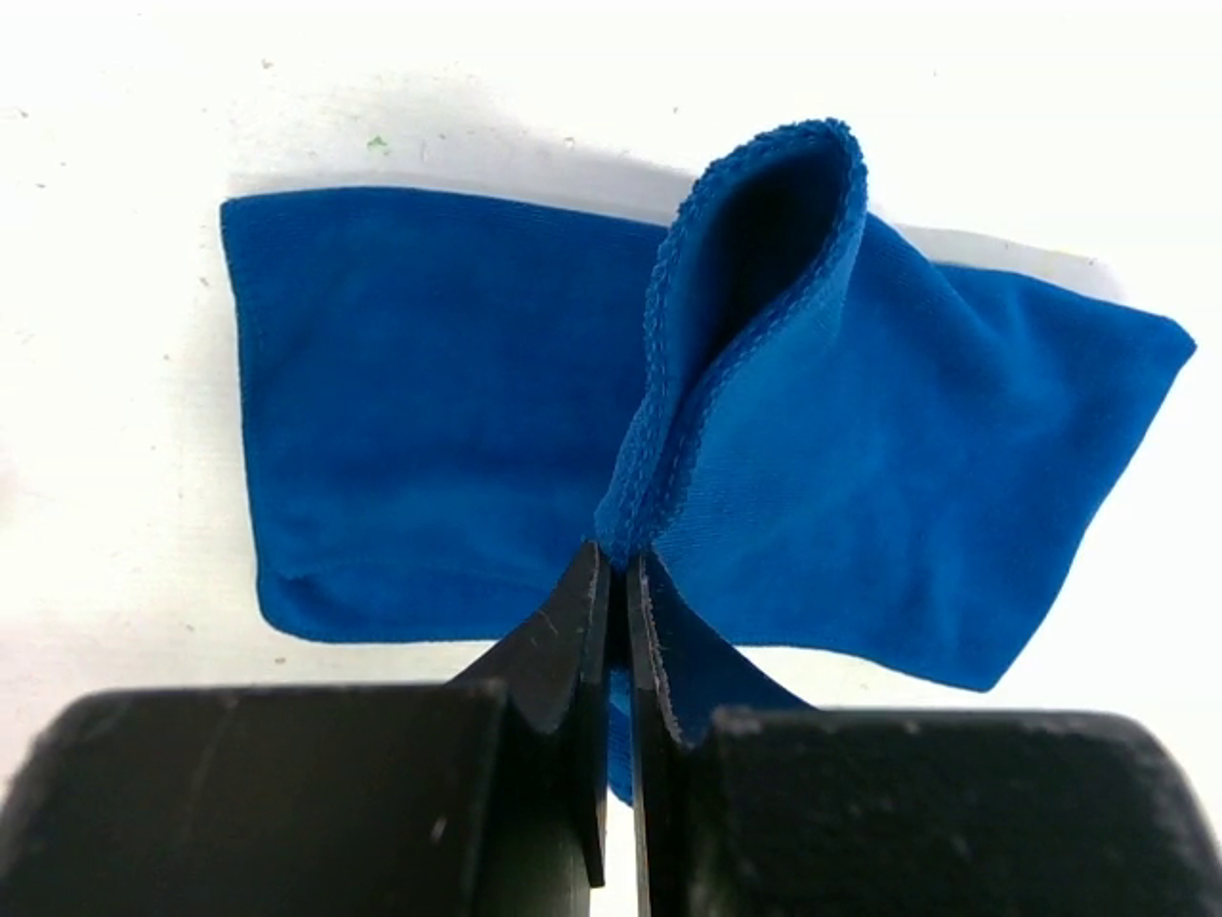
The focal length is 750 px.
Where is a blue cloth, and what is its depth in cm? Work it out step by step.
Location: (867, 444)
Opposite edges: (242, 356), (1148, 424)
Size in pixels = sqrt((1148 - 242)^2 + (424 - 356)^2) = 909 px
Physical size: about 31.7 cm
Distance = focal length * physical size / size in pixels = 750 * 31.7 / 909 = 26.2 cm
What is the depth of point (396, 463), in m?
0.251
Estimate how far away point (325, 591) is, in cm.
26.7
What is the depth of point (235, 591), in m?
0.267
